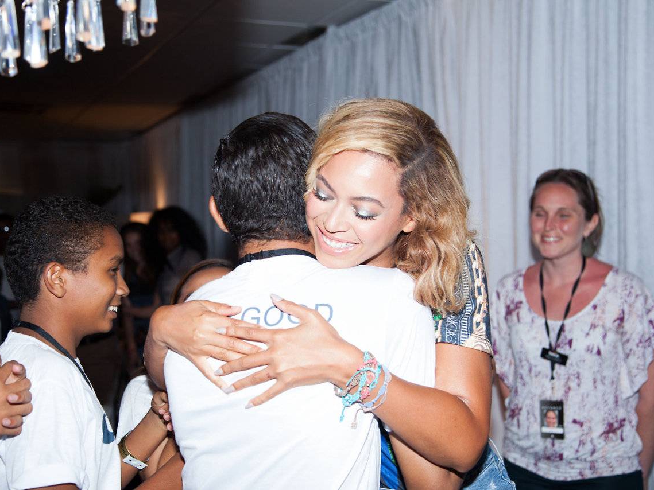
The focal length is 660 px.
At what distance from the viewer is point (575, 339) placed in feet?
9.19

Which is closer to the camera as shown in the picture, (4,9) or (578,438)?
(4,9)

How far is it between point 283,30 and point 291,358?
14.3 feet

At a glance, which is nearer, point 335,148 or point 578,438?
point 335,148

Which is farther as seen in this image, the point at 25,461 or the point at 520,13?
the point at 520,13

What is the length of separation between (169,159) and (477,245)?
8.07 m

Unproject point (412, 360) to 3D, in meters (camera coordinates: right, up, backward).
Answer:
(0.17, -0.23, -1.33)

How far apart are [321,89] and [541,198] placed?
2.84 metres

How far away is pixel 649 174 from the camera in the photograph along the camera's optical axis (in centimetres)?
295

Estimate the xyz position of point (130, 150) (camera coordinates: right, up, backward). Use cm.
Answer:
(-327, 158, -1109)

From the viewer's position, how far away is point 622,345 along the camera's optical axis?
2.77 meters

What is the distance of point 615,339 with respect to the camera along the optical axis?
2.75 metres

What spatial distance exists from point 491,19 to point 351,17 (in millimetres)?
1439

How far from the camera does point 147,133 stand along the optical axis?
399 inches

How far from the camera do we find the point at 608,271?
114 inches

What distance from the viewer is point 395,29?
4527 millimetres

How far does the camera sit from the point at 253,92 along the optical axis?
682 centimetres

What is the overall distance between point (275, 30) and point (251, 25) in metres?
0.25

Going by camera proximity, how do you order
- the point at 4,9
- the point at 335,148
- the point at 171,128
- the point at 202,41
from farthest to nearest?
1. the point at 171,128
2. the point at 202,41
3. the point at 335,148
4. the point at 4,9

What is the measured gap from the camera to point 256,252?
137 cm

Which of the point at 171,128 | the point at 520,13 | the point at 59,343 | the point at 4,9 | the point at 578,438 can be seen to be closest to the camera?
the point at 4,9

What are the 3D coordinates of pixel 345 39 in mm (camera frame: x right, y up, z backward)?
(141, 1576, -5089)

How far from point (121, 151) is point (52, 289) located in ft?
33.3
